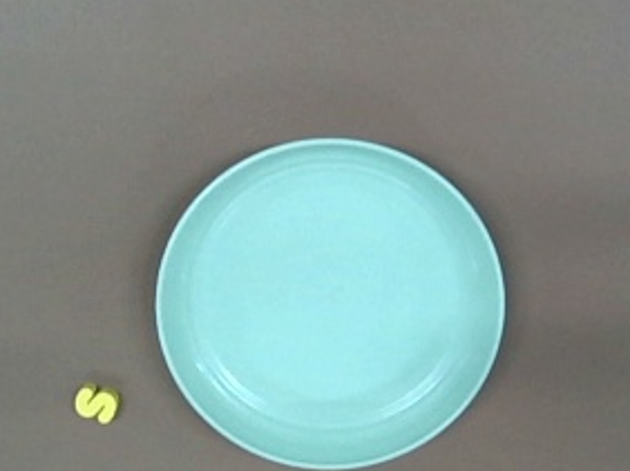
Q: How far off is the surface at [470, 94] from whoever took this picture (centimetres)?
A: approx. 48.6 cm
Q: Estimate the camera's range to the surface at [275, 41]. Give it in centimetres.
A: approx. 48.2 cm
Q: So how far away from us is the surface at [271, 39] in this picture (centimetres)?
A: approx. 48.2 cm
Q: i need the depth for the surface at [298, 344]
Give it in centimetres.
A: approx. 52.0 cm
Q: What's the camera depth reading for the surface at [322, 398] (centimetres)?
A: approx. 52.7 cm
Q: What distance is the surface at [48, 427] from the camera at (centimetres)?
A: approx. 54.0 cm
